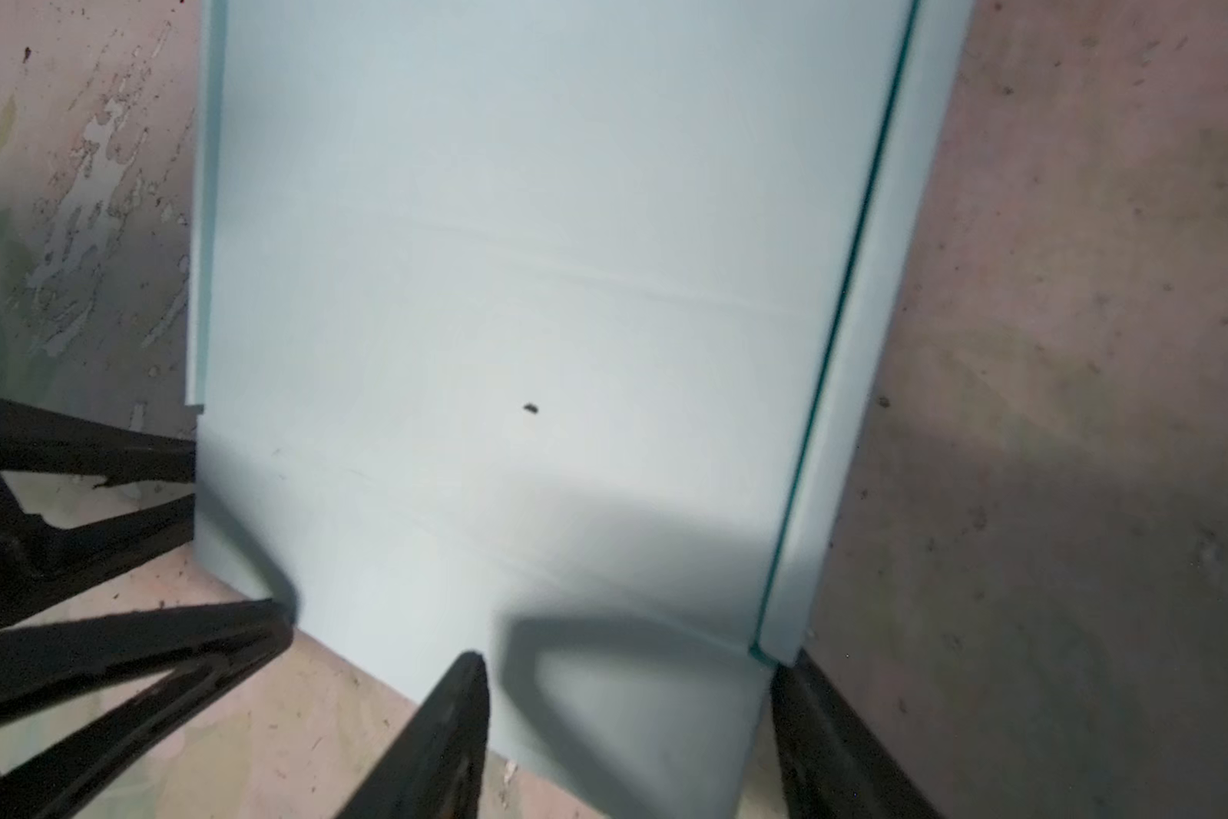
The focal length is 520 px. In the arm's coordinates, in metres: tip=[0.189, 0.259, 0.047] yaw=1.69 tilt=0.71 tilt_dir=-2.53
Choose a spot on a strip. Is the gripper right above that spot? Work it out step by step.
Strip: pixel (886, 280)
Spot straight below the gripper: (616, 677)
Error right in the picture: about 0.046 m
Error up in the picture: about 0.059 m
Picture right, in the arm's axes = (cos(yaw), sin(yaw)) = (cos(1.69), sin(1.69)) = (-0.119, 0.993)
Picture up, in the arm's axes = (-sin(yaw), cos(yaw)) = (-0.993, -0.119)
Move = error right * picture right + error up * picture up = 0.046 * (-0.119, 0.993) + 0.059 * (-0.993, -0.119) = (-0.064, 0.039) m
New position = tip + move = (0.189, 0.259) + (-0.064, 0.039) = (0.125, 0.298) m
Length of the move = sqrt((-0.064)^2 + 0.039^2) = 0.075 m
Lined up (within 0.02 m)? 0.075 >= 0.02, so no
